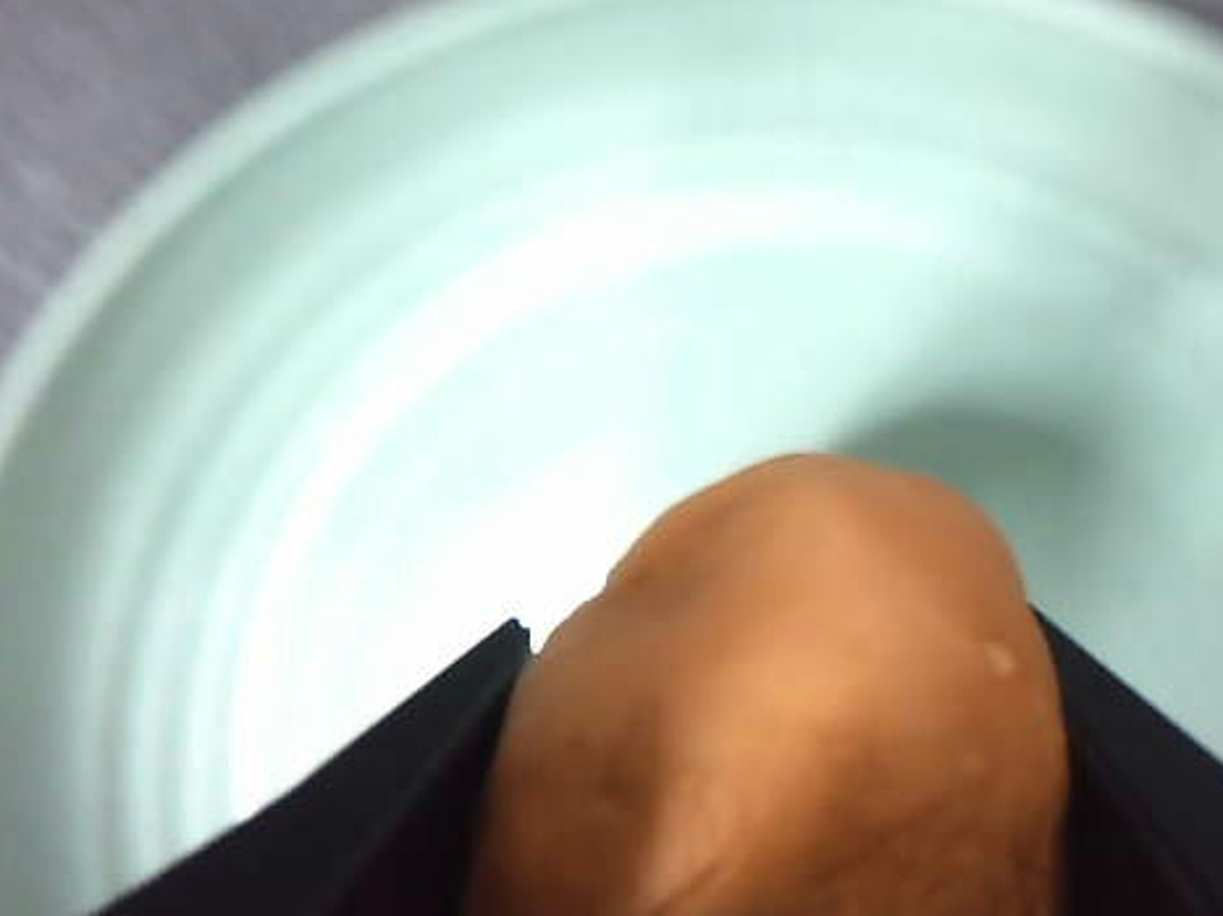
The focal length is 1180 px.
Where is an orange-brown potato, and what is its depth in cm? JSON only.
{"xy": [775, 783], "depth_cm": 7.8}
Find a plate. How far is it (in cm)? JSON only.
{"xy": [631, 224], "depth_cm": 14.7}
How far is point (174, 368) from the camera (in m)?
0.145
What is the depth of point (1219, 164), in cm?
12.7
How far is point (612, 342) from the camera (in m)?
0.150
